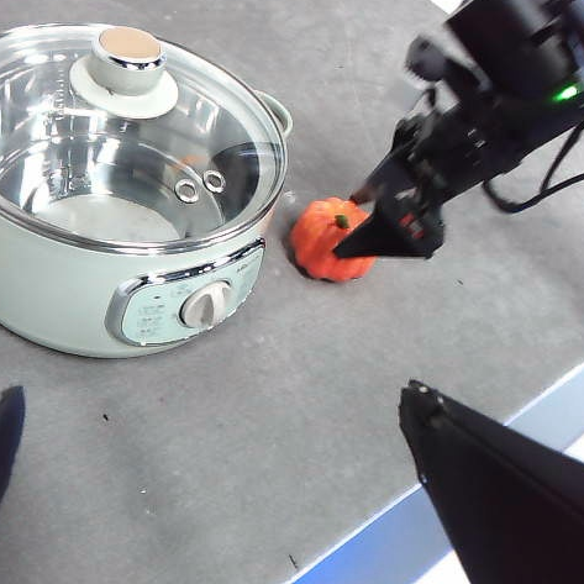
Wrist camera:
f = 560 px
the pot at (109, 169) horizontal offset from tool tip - left: 0.096 m
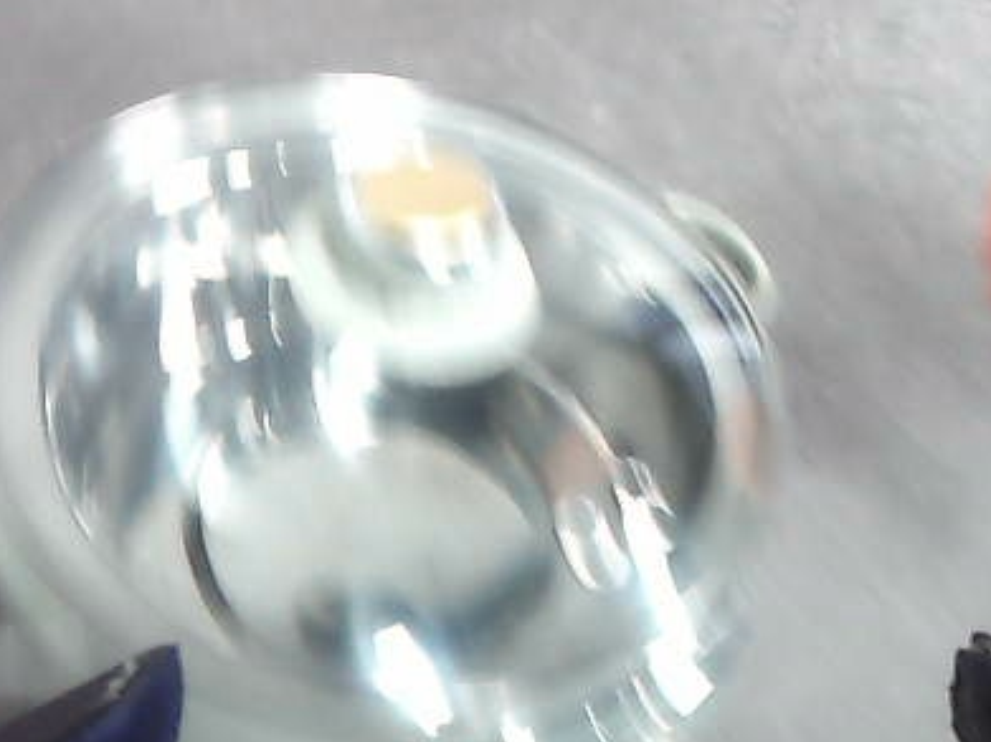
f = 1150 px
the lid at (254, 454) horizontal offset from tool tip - left: 0.126 m
